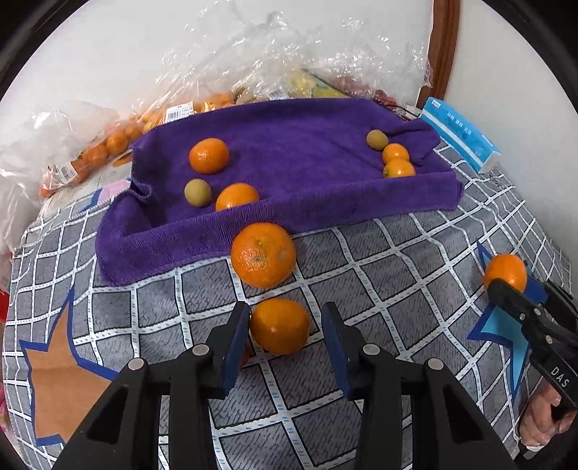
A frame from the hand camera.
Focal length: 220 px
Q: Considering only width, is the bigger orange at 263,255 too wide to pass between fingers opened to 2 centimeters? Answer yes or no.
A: yes
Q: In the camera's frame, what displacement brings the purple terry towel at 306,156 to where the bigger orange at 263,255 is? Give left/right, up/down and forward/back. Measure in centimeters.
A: 3.6 centimeters to the left, 10.8 centimeters down and 10.2 centimeters back
